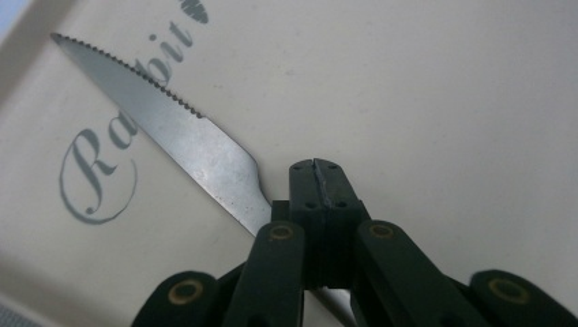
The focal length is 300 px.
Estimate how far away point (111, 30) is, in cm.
12.4
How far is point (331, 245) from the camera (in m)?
0.08
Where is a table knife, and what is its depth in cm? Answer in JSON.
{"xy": [184, 146], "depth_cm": 11.5}
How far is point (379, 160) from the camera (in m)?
0.12
